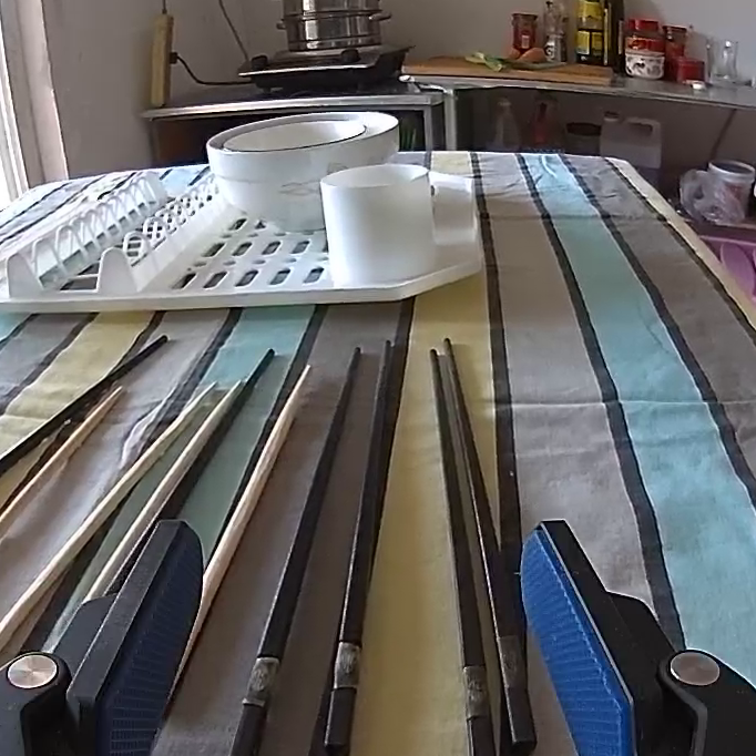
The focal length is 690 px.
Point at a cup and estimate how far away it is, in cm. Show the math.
Position in the image: (376, 208)
Endpoints: (326, 231), (433, 218)
Apparent size = sqrt((433 - 326)^2 + (231 - 218)^2) = 108 px
True size: about 6.5 cm
Distance from the camera = focal length * true size / apparent size = 690 * 6.5 / 108 = 41.5 cm
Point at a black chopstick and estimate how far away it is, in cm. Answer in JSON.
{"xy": [253, 714], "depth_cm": 17.4}
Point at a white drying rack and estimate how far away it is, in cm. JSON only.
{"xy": [197, 264], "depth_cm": 48.4}
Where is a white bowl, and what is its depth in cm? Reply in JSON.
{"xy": [272, 163], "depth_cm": 47.3}
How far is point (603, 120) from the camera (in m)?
1.52
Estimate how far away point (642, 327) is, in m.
0.37
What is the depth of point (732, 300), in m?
0.39
